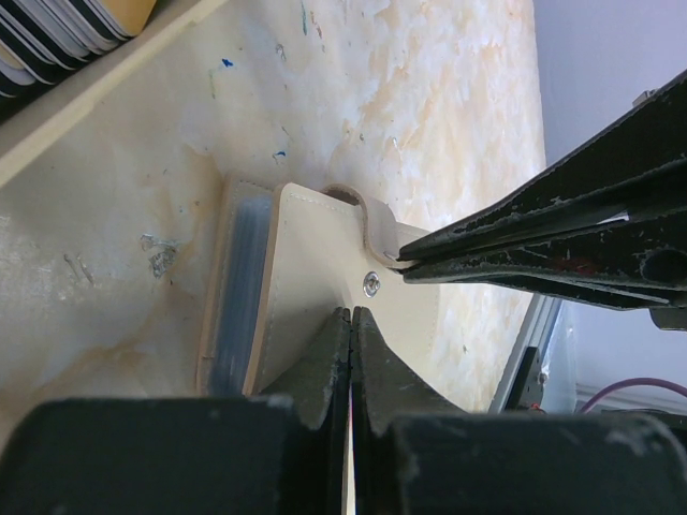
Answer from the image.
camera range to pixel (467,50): 30.1 centimeters
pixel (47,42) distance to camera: 7.6 centimeters
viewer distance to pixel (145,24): 8.1 centimeters
